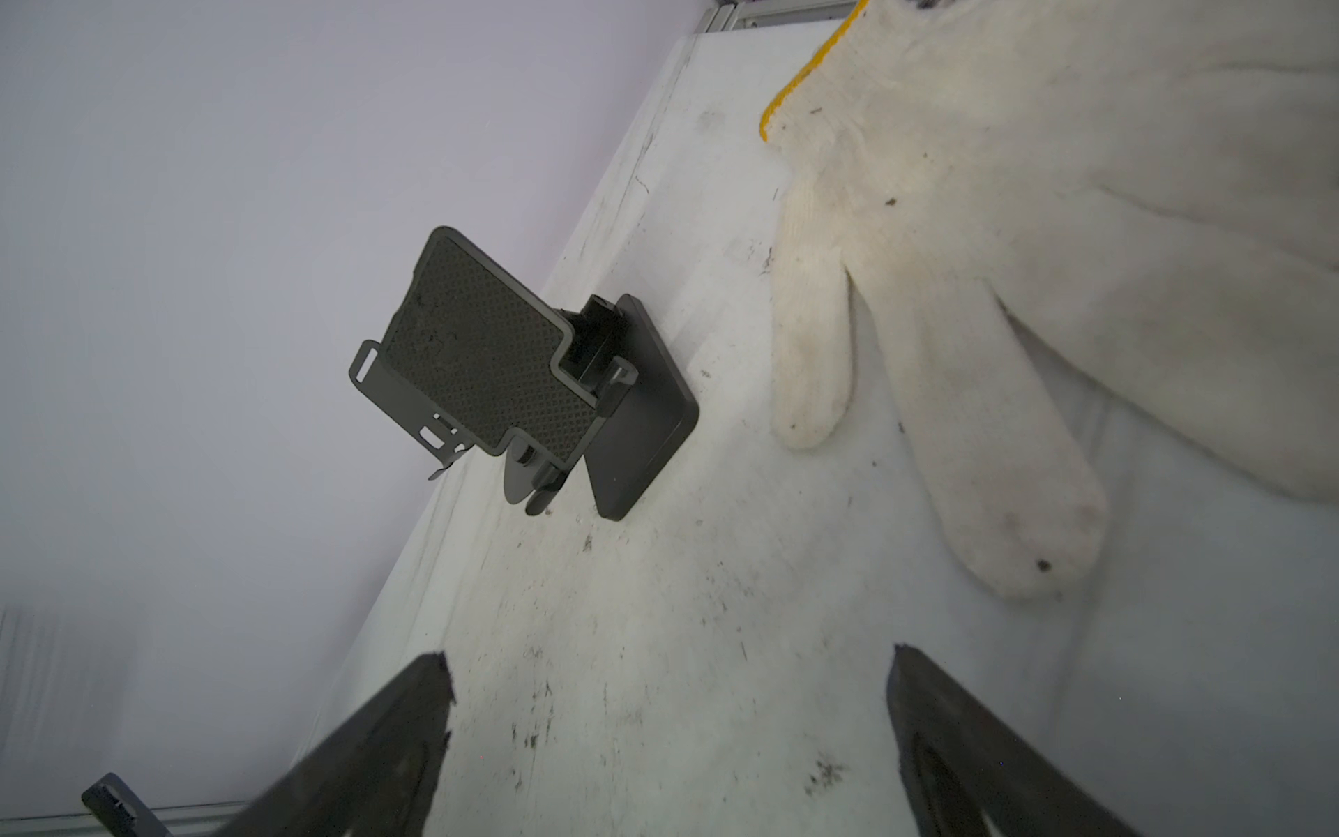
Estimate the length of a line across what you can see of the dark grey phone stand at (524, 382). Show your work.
Real span ≈ 13.3 cm
Edge pixels: (387, 330), (680, 443)
Span in pixels = sqrt((680 - 387)^2 + (443 - 330)^2) = 314 px
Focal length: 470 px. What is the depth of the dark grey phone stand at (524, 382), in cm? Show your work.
Depth = focal length * real span / span in pixels = 470 * 13.3 / 314 = 19.9 cm
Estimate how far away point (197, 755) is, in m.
0.645
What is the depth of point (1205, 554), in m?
0.083
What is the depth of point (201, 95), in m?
0.328
